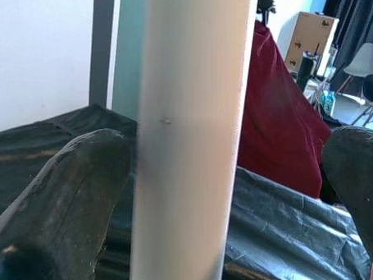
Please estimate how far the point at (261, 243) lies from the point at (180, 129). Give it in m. 0.499 m
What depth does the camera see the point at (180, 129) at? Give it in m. 0.093 m
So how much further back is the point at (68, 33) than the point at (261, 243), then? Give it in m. 0.267 m
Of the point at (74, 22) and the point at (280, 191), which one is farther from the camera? the point at (74, 22)
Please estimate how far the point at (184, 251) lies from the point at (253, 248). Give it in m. 0.463 m
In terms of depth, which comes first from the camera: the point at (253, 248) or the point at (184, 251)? the point at (184, 251)
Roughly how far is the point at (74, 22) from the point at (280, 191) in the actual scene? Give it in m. 0.626 m
